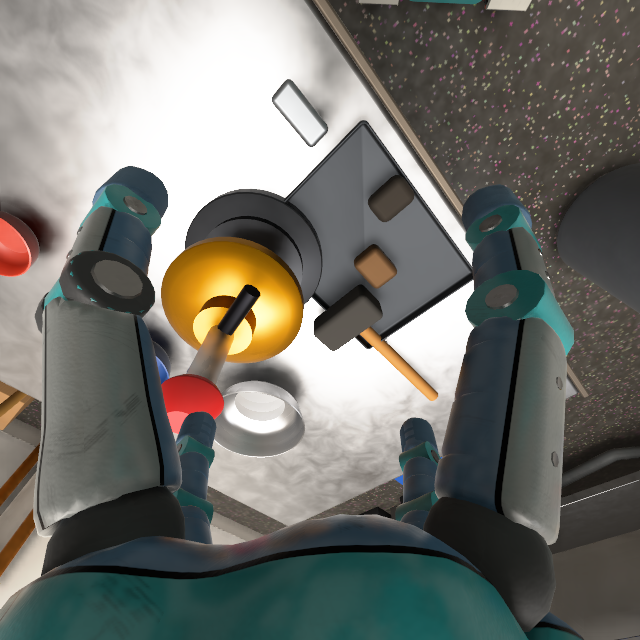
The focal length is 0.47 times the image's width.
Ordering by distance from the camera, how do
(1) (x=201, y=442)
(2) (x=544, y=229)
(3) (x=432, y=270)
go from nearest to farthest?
(1) (x=201, y=442), (3) (x=432, y=270), (2) (x=544, y=229)

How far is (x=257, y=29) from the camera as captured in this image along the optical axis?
32.5 centimetres

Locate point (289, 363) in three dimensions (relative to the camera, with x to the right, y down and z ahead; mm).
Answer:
(-54, 78, 568)

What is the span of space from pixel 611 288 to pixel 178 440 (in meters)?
1.336

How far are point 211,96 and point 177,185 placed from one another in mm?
111

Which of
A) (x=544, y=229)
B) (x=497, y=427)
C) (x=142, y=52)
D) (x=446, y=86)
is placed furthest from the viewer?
(x=544, y=229)

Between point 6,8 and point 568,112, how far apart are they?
4.489 feet

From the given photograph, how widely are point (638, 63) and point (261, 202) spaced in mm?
1332

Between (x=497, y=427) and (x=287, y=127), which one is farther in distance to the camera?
(x=287, y=127)

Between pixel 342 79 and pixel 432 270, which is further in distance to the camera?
pixel 432 270

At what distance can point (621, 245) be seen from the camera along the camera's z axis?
934mm

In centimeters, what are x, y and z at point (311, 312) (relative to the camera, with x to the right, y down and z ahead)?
(-1.4, -1.2, 50.9)

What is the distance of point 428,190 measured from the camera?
1.336 feet

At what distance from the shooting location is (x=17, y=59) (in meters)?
0.340

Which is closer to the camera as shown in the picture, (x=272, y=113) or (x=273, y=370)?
(x=272, y=113)

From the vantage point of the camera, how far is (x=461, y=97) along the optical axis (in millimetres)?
1008

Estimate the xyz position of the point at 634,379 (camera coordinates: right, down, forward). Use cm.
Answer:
(163.2, 30.9, 165.1)

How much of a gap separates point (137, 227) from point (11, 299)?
2.027 ft

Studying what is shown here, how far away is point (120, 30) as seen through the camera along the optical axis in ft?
1.071

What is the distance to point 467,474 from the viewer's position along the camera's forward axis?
0.045 meters

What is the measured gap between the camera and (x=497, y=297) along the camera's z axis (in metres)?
0.062

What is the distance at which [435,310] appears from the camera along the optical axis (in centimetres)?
50.5

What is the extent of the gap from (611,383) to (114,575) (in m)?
2.273
